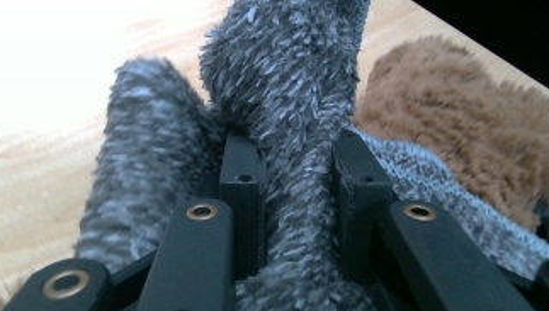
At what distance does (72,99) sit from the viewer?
249mm

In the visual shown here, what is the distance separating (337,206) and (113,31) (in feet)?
0.941

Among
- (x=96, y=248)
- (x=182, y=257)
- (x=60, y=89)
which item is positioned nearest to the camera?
(x=182, y=257)

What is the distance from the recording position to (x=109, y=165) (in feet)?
0.317

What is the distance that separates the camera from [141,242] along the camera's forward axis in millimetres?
87

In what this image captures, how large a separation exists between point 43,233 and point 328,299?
17.4cm

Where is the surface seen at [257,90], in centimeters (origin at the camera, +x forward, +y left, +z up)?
(10.0, 0.5, 1.7)

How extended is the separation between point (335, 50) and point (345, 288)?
64 millimetres

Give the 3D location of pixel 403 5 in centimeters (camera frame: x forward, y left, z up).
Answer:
(46.1, -15.9, 18.4)

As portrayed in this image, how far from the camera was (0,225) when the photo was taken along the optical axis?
0.610ft

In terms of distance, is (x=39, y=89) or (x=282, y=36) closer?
(x=282, y=36)

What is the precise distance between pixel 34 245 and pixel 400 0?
1.525 ft

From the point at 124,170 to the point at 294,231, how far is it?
0.046m

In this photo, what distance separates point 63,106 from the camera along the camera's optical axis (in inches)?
9.60

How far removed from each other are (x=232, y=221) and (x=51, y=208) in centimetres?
17.0

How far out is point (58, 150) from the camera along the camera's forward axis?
22.2cm

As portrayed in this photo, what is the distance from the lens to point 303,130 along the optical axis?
98 mm

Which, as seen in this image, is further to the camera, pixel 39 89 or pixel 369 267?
pixel 39 89

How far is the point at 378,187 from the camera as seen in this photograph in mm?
80

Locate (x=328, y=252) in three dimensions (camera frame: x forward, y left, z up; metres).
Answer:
(0.084, -0.012, -0.022)

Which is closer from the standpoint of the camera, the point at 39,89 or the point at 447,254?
the point at 447,254

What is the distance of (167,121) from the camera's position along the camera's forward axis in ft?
0.333

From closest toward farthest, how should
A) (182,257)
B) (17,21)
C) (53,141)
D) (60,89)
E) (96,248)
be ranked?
(182,257), (96,248), (53,141), (60,89), (17,21)
